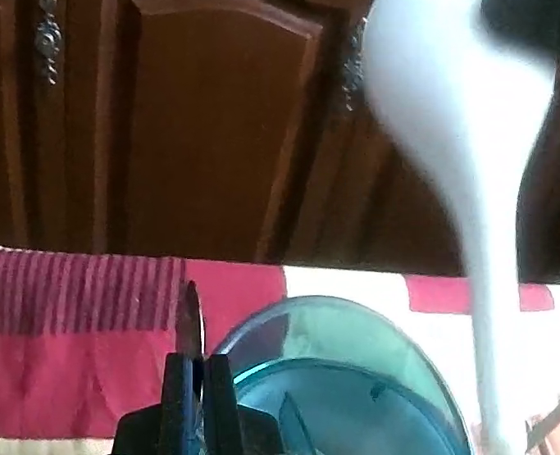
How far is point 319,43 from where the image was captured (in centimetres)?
62.5

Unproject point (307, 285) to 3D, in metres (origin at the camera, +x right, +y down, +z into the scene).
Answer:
(0.019, 0.039, 0.344)

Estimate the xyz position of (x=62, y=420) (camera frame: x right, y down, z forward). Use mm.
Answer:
(-128, 116, 267)

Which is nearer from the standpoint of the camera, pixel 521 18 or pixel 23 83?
pixel 521 18

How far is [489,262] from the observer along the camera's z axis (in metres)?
0.114

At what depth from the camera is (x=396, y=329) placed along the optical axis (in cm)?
20.5

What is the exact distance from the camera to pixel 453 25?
110 mm

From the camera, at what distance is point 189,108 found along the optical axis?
658 millimetres

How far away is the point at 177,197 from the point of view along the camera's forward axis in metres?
0.742

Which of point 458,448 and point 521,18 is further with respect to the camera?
point 458,448

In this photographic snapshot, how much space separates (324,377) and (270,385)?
0.97 inches

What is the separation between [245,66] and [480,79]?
1.833ft

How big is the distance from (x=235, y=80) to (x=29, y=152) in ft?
1.032

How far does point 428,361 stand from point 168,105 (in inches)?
21.32

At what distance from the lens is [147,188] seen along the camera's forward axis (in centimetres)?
72.5

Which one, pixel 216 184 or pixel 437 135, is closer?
pixel 437 135

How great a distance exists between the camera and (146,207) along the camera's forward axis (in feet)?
2.445

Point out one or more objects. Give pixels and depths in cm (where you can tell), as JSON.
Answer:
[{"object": "large white rice spoon", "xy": [455, 84], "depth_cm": 11.1}, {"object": "patterned tablecloth", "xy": [53, 370], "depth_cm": 28.3}, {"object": "blue glass bowl", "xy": [352, 411]}]
